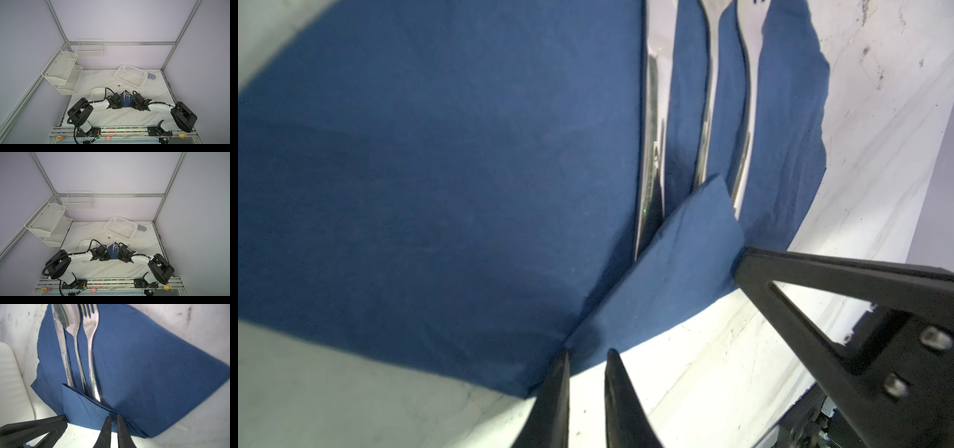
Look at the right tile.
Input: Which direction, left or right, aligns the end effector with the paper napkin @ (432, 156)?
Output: Left
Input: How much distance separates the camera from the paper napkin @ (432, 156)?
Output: 6.1 centimeters
